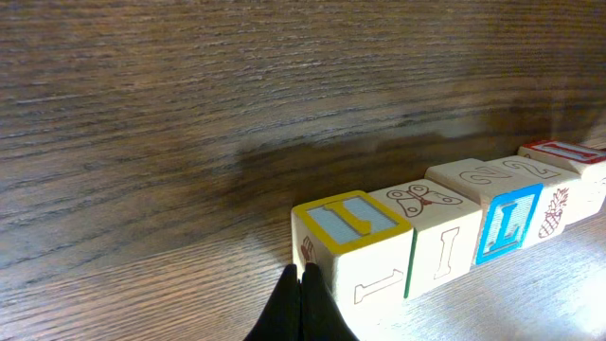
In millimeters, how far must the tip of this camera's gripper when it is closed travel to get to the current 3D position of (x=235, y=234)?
26

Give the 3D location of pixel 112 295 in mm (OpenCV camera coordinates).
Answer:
(-57, 37, 91)

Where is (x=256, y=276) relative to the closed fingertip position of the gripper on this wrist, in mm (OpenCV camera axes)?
(-16, 4, 17)

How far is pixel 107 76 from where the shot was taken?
73 millimetres

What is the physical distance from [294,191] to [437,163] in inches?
2.67

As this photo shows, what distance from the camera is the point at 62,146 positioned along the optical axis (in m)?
0.07

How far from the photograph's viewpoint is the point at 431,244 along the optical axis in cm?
10.3

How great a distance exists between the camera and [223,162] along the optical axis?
3.62 inches

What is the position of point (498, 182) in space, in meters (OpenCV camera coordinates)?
(0.078, 0.004, 0.122)

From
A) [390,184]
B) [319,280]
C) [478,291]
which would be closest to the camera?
[319,280]

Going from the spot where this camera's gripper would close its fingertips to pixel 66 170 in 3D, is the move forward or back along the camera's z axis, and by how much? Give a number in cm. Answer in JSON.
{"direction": "back", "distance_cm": 2.0}

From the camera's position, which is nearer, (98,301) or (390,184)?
(98,301)

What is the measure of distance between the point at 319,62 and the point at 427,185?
68 mm

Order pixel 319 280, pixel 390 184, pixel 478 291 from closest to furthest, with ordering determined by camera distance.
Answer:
pixel 319 280
pixel 390 184
pixel 478 291

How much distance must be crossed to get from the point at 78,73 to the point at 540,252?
0.884 feet

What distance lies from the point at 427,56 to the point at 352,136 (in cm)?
4.1

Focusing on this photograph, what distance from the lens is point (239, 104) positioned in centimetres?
8.8

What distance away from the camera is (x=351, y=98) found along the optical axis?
0.10 m

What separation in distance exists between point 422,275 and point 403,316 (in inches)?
2.83

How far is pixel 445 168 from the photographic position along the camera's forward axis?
0.13 metres

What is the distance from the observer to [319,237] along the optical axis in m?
0.09

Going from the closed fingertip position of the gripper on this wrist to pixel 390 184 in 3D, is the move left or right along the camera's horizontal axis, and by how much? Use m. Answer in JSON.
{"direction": "right", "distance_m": 0.036}

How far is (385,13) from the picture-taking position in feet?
0.32

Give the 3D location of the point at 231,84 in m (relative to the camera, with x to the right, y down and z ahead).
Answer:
(-0.020, -0.024, 0.085)

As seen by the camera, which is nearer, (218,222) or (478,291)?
(218,222)

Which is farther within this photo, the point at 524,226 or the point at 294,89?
the point at 524,226
